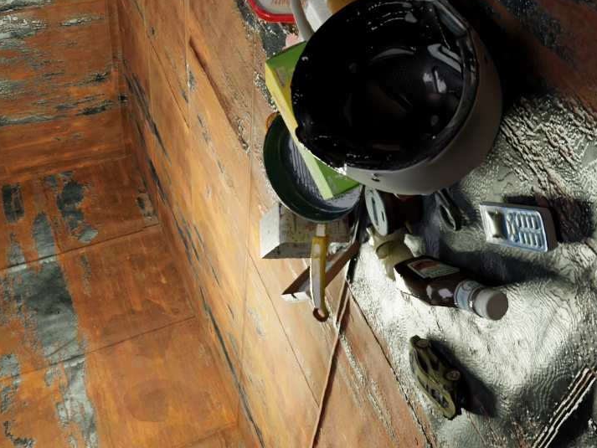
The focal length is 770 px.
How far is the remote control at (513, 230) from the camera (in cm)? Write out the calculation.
Edges: (481, 223), (555, 230)
True span across the view ≈ 8.4 cm
Span in pixels = √((555 - 481)² + (230 - 223)²) = 74 px
Depth = focal length × true span / span in pixels = 770 × 8.4 / 74 = 87.4 cm
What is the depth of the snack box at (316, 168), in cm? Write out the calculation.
Edges: (281, 50), (336, 197)
True span across the view ≈ 22.3 cm
Span in pixels = √((336 - 281)² + (197 - 50)²) = 157 px
Depth = focal length × true span / span in pixels = 770 × 22.3 / 157 = 109.4 cm
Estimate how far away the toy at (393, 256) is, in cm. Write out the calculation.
Edges: (404, 230), (404, 299)
True span across the view ≈ 10.1 cm
Span in pixels = 299 - 230 = 69 px
Depth = focal length × true span / span in pixels = 770 × 10.1 / 69 = 112.7 cm
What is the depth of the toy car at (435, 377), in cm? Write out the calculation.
Edges: (409, 344), (462, 405)
True span across the view ≈ 12.1 cm
Span in pixels = √((462 - 409)² + (405 - 344)²) = 81 px
Depth = focal length × true span / span in pixels = 770 × 12.1 / 81 = 115.0 cm
